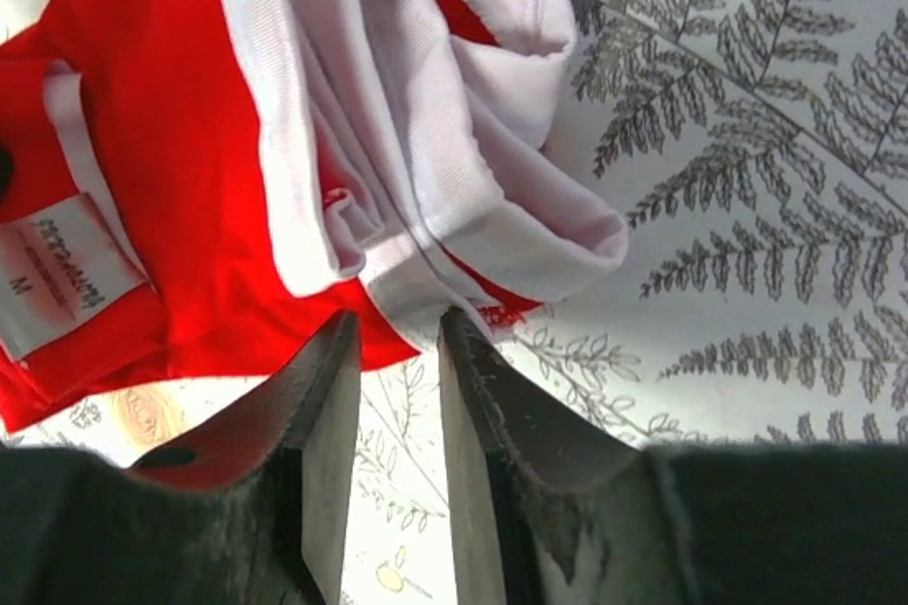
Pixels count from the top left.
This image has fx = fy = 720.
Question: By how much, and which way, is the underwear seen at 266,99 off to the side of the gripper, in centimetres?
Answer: Left 2.3 cm.

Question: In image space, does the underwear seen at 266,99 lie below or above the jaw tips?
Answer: Above.

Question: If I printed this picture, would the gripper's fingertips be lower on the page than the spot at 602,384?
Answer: No.

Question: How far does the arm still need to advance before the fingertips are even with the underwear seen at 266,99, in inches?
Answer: 0.7 in.

